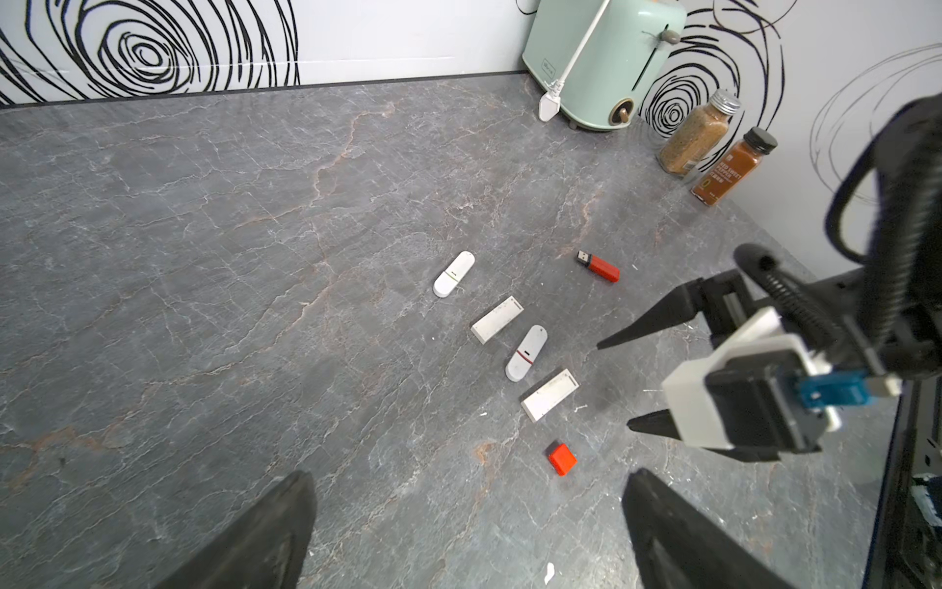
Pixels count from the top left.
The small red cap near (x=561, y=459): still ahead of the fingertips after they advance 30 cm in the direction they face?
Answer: no
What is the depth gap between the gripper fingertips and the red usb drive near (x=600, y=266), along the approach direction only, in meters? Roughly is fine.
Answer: ~0.29 m
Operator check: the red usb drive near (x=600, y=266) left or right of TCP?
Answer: right
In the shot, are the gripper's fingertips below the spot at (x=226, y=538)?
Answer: no
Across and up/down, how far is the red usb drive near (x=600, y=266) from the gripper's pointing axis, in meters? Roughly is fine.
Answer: 0.15 m right / 0.05 m down
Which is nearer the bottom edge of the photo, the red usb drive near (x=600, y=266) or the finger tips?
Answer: the finger tips
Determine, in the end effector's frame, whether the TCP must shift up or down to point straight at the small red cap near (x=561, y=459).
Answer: down
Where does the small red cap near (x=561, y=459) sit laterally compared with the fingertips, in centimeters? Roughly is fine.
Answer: 7 cm right
